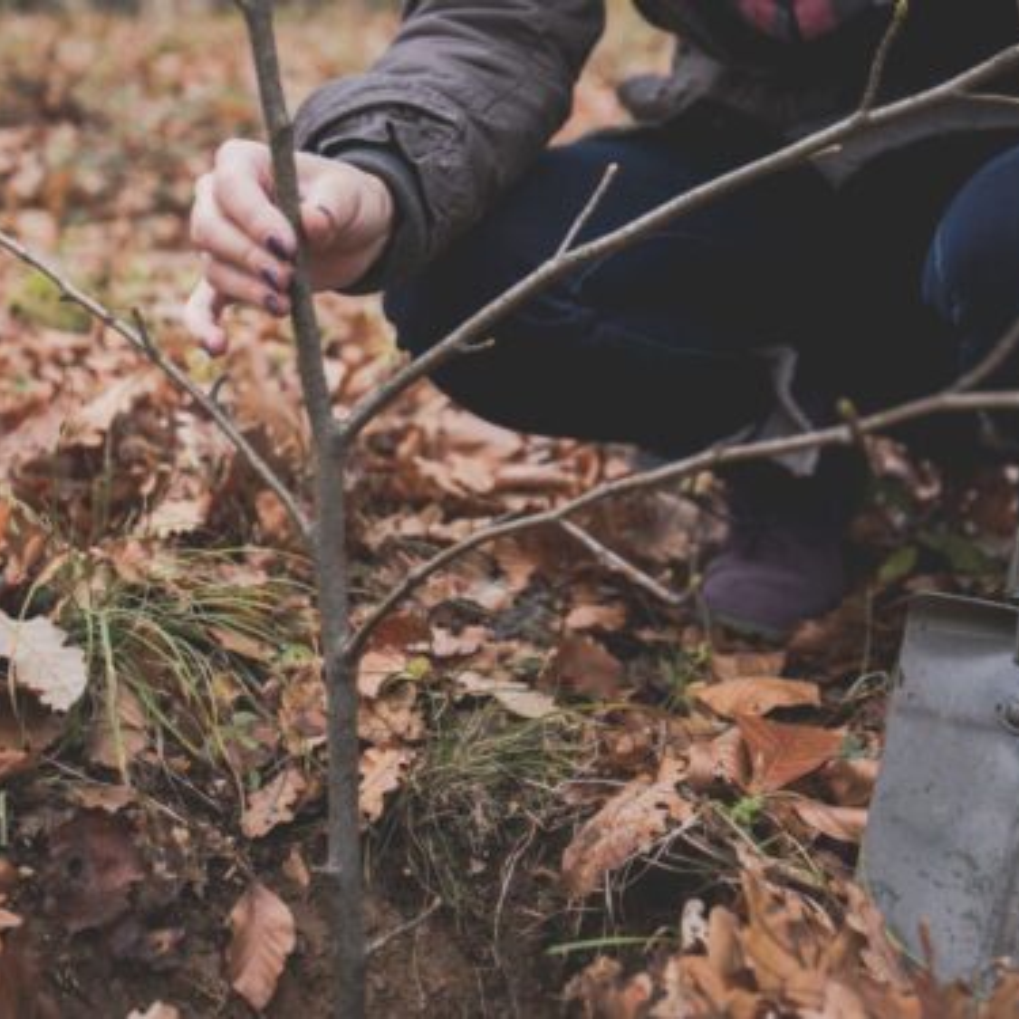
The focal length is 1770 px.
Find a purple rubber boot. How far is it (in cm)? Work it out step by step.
Pixel: (783, 547)
Endpoints: (737, 631), (838, 452)
Span in the image = √((838 − 737)² + (631 − 452)²) = 206 px
True span ≈ 13.6 cm
Depth = focal length × true span ÷ span in the image = 1770 × 13.6 ÷ 206 = 116.9 cm
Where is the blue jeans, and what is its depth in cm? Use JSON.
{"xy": [808, 292], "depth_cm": 114.6}
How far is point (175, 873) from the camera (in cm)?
88.9
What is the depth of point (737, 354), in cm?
112.8
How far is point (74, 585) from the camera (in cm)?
97.1
